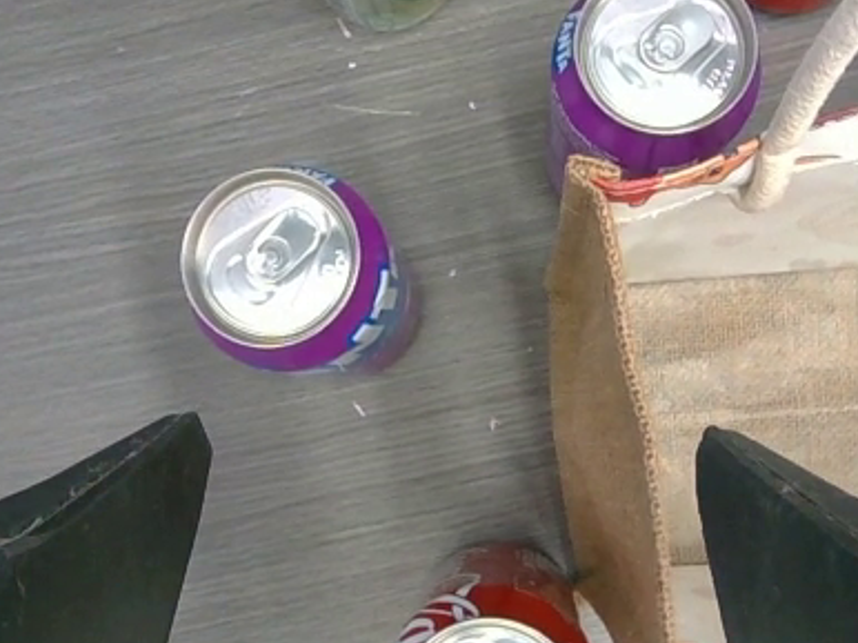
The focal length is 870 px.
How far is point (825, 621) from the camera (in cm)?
9.7
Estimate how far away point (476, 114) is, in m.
0.375
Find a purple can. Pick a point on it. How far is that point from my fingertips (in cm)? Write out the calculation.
Where the fingertips would meet: at (449, 436), depth: about 14.9 cm
Purple can: at (656, 45), depth: about 25.8 cm
Forward = object depth - fingertip depth = 25.8 - 14.9 = 10.9 cm
Right of the fingertips: about 6.0 cm
Down from the fingertips: about -10.4 cm
Total distance = sqrt(forward^2 + right^2 + down^2) = sqrt(10.9^2 + 6.0^2 + (-10.4)^2) = 16.2 cm
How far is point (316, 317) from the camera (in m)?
0.257
